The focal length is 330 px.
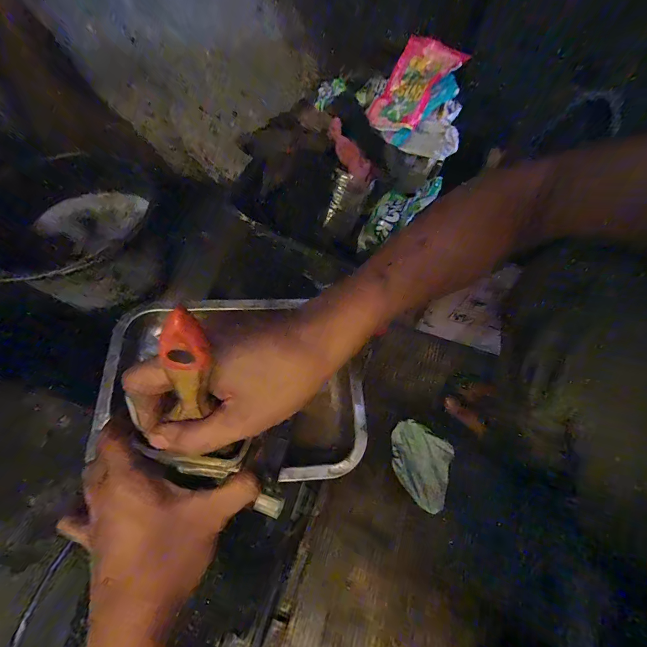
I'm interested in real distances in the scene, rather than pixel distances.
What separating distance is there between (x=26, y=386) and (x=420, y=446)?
576mm

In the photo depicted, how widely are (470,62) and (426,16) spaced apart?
0.263 ft

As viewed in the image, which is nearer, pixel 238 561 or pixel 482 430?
pixel 238 561

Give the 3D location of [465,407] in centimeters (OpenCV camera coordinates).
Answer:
(24.1, 14.2, 56.0)

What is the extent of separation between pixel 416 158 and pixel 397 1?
0.182 metres

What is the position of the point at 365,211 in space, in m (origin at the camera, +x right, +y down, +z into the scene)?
(0.055, -0.146, 0.432)

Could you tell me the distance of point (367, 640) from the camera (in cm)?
44.5

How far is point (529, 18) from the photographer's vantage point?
0.361 metres

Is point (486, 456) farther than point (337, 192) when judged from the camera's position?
Yes

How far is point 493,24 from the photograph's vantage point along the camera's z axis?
37.7 centimetres

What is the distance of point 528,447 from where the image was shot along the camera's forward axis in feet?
1.689

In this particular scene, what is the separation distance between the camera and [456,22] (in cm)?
39.2

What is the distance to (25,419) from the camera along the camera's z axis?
0.429 metres

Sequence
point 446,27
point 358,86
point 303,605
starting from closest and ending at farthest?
1. point 446,27
2. point 303,605
3. point 358,86

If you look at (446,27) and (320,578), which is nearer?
(446,27)

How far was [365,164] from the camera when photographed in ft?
1.434

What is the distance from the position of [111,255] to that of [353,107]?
0.414 meters

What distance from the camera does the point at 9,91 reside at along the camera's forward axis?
0.348m

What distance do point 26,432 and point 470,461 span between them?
25.02 inches

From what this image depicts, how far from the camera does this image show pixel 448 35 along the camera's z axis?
42.1 centimetres

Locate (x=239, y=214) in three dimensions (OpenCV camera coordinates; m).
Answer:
(-0.110, -0.142, 0.429)

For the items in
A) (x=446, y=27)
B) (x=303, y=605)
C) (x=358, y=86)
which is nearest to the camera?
(x=446, y=27)

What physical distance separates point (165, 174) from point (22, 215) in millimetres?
192
